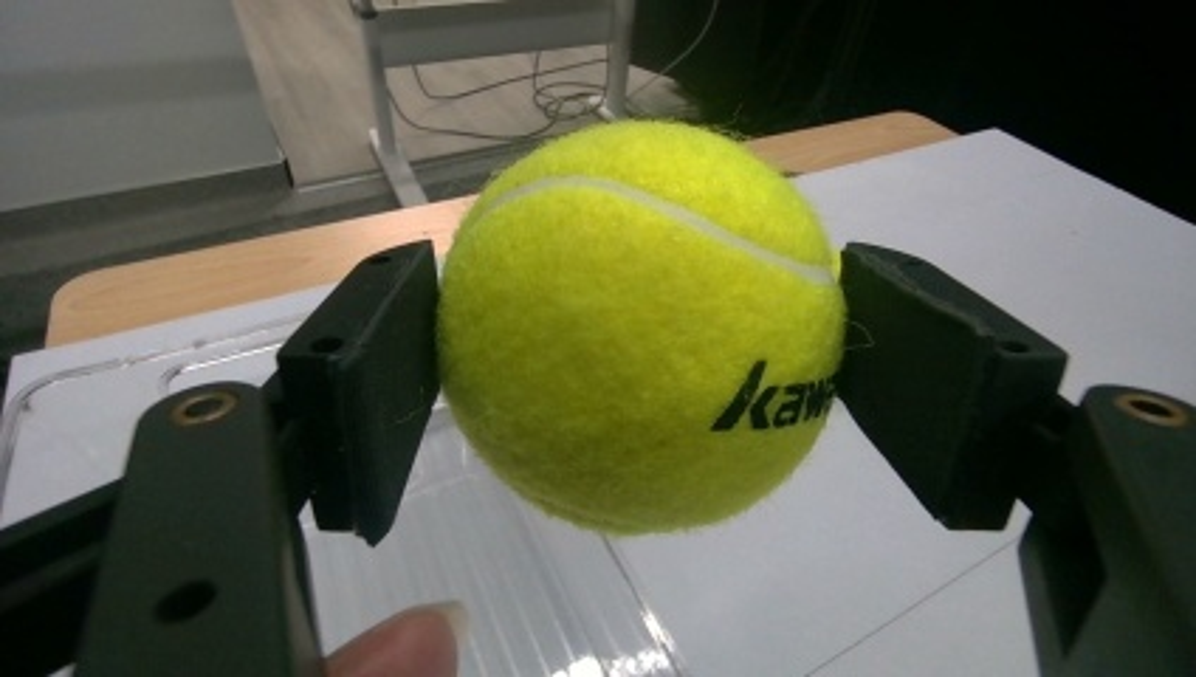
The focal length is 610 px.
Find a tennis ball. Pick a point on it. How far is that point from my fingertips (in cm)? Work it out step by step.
Where the fingertips would meet: at (625, 312), depth: about 10.8 cm
Tennis ball: at (641, 322), depth: about 6.7 cm
Ahead = object depth - fingertip depth = 6.7 - 10.8 = -4.1 cm
Right of the fingertips: about 0.0 cm
Down from the fingertips: about 0.3 cm
Total distance = sqrt(ahead^2 + right^2 + down^2) = sqrt((-4.1)^2 + 0.0^2 + 0.3^2) = 4.1 cm
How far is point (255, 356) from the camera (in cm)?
32.0
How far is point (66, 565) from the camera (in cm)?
6.2
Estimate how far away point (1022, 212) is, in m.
0.502
